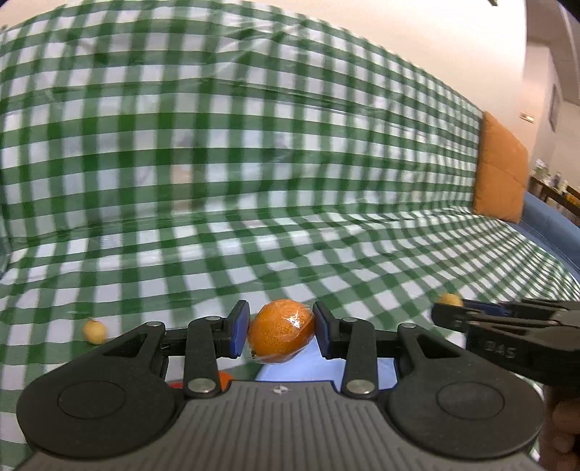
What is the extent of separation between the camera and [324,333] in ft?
0.34

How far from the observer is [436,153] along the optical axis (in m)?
0.69

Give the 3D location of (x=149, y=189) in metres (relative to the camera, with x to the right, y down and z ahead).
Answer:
(-0.216, -0.085, 0.391)

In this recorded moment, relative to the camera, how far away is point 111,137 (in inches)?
12.81

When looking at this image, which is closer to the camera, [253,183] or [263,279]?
[263,279]

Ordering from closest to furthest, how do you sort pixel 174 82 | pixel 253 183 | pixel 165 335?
1. pixel 165 335
2. pixel 174 82
3. pixel 253 183

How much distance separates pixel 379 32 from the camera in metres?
0.53

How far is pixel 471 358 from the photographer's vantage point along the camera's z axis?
62 mm

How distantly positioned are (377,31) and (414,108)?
9.56 inches

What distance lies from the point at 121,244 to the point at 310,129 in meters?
0.40

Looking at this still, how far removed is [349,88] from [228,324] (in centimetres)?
55.9

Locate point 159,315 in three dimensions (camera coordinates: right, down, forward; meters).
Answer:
(-0.140, 0.083, 0.277)

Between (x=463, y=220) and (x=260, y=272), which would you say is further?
(x=463, y=220)

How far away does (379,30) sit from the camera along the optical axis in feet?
1.75

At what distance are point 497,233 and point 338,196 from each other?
0.68 m

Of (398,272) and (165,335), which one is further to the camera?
(398,272)

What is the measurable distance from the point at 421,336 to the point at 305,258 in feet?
1.11

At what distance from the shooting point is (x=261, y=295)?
0.34 m

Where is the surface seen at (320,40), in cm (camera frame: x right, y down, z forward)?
(7.6, -40.8, 43.2)

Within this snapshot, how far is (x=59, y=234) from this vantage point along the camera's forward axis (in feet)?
1.08

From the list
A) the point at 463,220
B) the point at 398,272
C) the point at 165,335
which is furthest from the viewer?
the point at 463,220

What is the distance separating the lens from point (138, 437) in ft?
0.13

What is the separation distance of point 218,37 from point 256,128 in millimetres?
184
